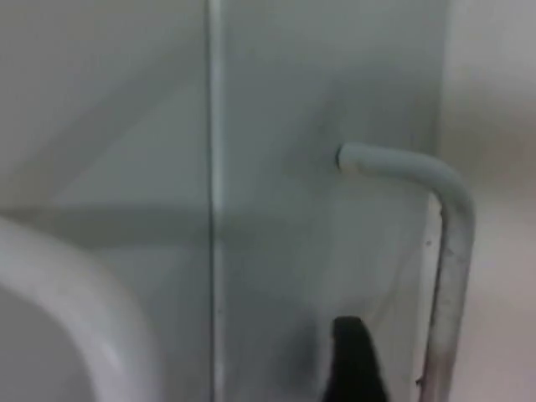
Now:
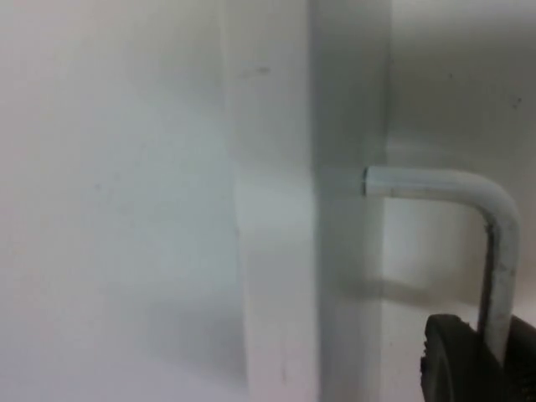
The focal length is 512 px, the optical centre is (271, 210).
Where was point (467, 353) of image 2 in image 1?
on the gripper
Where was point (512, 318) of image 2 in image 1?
on the gripper
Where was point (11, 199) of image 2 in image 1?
[492, 239]
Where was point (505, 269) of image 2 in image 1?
moved
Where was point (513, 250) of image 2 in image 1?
moved
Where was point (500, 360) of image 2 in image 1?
on the gripper
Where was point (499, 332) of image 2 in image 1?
on the gripper
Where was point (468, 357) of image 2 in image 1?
on the gripper
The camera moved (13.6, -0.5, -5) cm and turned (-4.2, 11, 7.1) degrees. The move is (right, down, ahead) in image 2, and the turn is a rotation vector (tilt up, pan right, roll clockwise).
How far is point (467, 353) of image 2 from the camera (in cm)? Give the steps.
Same point in image 1: it moves with the camera, so can't triangulate
Depth by eye ≈ 9.7 cm
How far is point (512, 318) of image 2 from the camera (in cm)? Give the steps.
Same point in image 1: it moves with the camera, so can't triangulate
Depth by eye ≈ 11.2 cm
